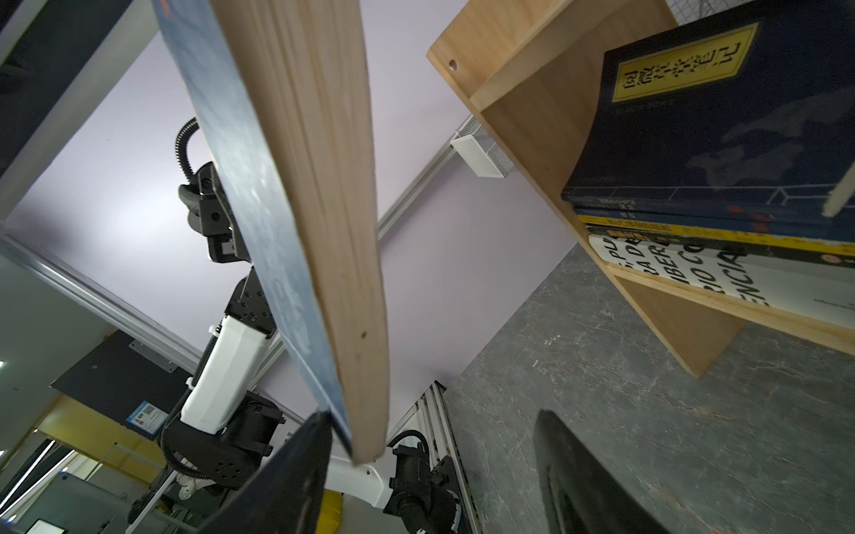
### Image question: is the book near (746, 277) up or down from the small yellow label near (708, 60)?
down

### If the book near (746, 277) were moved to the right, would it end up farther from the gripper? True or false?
true

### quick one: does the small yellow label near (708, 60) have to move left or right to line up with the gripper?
left

